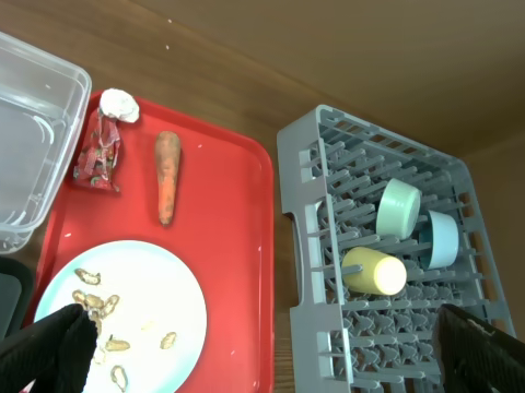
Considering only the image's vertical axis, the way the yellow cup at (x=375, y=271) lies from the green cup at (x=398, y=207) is down.
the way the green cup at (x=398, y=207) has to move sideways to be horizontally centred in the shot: left.
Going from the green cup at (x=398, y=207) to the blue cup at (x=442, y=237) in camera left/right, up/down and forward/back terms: 9.0 centimetres right, 5.4 centimetres down and 2.7 centimetres forward.
